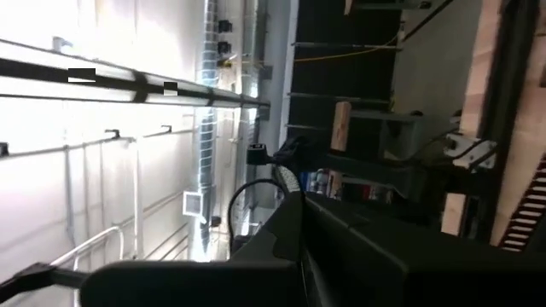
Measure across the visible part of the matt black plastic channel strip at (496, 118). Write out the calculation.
Actual size ≈ 6.2 cm
Edges: (482, 115), (514, 122)
Apparent size = √((514 - 482)² + (122 - 115)²) = 33 px
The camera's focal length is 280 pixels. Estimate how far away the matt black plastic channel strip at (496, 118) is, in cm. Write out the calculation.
Distance from the camera = focal length × actual size / apparent size = 280 × 6.2 / 33 = 52.6 cm
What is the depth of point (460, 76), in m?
2.412
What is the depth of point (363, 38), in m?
4.247
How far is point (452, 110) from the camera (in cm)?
249.4
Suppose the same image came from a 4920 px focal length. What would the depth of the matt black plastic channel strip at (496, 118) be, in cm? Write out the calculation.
Distance from the camera = focal length × actual size / apparent size = 4920 × 6.2 / 33 = 924.4 cm
